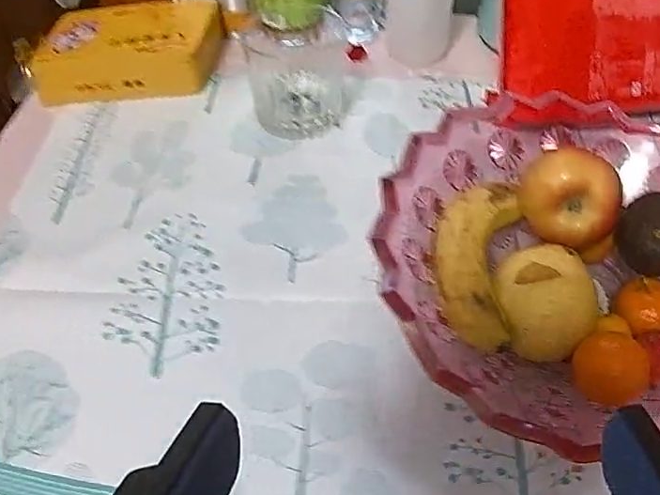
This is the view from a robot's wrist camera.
1. Sorting the small orange fruit at <612, 365> and the dark round fruit at <653, 230> by pixel row counted from the top, smallest first, which ends up first in the list: the dark round fruit at <653, 230> or the small orange fruit at <612, 365>?
The dark round fruit
2. If the hand sits mid-frame, which side of it, left or right, has less room to spare because of the small orange fruit at <612, 365>?
Right
3. With y measured upward from the image's bottom edge, is the y of the red apple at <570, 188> greater than the y of the small orange fruit at <612, 365>?
Yes
4. Want the red apple closer to the image centre? Push it from which side, right or left?
Right
